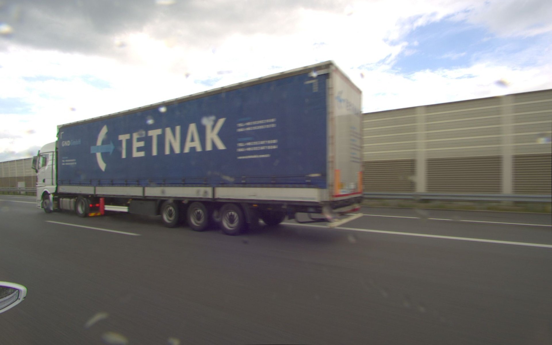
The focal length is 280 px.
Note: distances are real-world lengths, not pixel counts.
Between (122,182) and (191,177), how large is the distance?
12.2 feet

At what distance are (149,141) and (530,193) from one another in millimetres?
17644

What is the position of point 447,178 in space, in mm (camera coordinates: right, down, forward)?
(9706, 53, 16001)

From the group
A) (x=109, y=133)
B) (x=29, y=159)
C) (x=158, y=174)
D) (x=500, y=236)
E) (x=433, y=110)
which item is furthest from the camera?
(x=29, y=159)

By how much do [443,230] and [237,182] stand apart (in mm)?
6183

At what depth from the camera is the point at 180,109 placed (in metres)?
8.91

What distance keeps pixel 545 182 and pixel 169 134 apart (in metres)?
17.4

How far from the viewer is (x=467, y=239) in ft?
23.6

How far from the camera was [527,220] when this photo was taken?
1044 cm

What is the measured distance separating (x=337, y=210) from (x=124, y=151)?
821 cm

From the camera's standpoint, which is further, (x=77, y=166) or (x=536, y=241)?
(x=77, y=166)

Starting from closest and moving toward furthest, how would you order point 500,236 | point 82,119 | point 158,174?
point 500,236 < point 158,174 < point 82,119

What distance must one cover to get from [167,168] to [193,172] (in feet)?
4.19

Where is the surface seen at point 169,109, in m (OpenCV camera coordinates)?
(-3.48, -2.13, 9.16)

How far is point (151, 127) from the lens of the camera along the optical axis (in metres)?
9.62

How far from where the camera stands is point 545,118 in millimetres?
13901

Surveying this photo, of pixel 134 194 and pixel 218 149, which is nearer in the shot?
pixel 218 149

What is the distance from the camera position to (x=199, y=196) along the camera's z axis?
8346 millimetres

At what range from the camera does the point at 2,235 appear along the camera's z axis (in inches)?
313

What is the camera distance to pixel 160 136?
935 centimetres

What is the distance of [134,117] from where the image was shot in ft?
33.5

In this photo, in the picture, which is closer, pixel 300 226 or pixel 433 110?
pixel 300 226

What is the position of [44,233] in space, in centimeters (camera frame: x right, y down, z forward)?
(-687, 158, 836)
